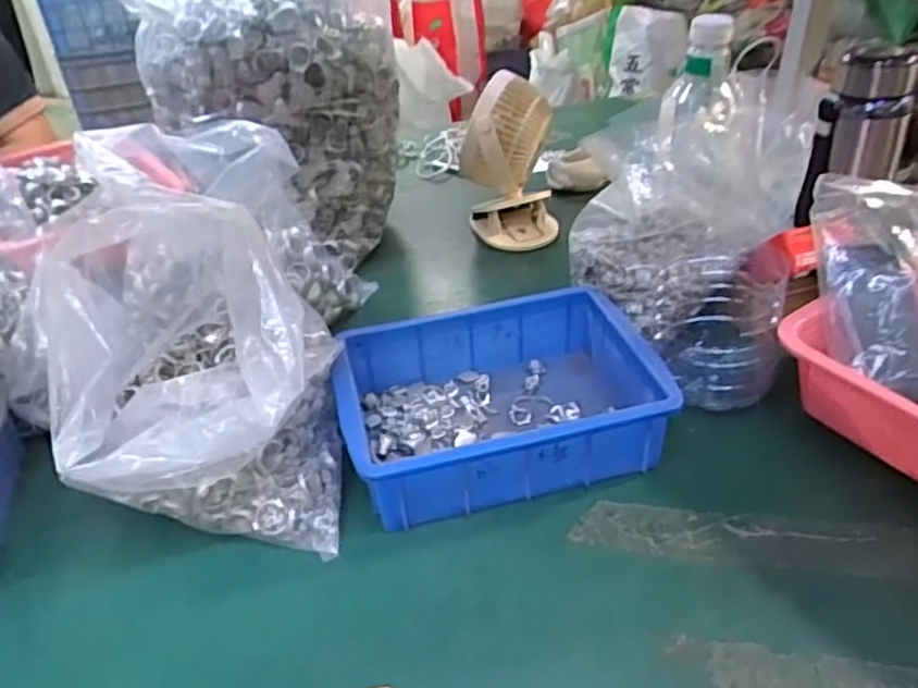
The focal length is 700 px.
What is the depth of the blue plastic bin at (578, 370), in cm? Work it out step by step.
Edge pixels: (343, 439), (663, 361)
Actual size ≈ 27.1 cm
Size in pixels = √((663 - 343)² + (439 - 361)²) = 329 px
Depth = focal length × actual size / size in pixels = 700 × 27.1 / 329 = 57.7 cm
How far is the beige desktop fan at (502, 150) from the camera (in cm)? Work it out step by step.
Edge pixels: (501, 69), (511, 251)
Actual size ≈ 21.9 cm
Size in pixels = √((511 - 501)² + (251 - 69)²) = 182 px
Depth = focal length × actual size / size in pixels = 700 × 21.9 / 182 = 84.2 cm
